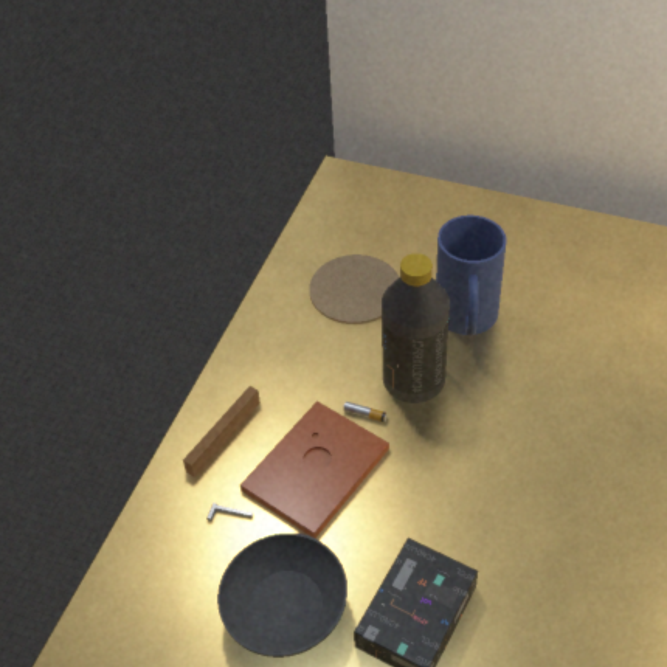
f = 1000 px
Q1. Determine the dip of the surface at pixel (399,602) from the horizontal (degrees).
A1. roughly 0 deg

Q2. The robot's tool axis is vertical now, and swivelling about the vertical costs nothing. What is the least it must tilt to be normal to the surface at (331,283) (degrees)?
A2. roughly 0 deg

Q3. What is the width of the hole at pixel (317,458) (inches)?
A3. roughly 1.1in

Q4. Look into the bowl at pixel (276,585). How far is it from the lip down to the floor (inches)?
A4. roughly 1.0in

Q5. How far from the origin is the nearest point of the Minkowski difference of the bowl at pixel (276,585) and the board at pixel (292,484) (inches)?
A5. roughly 0.9in

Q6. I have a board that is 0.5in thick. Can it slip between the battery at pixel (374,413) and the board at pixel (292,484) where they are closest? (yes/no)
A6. no

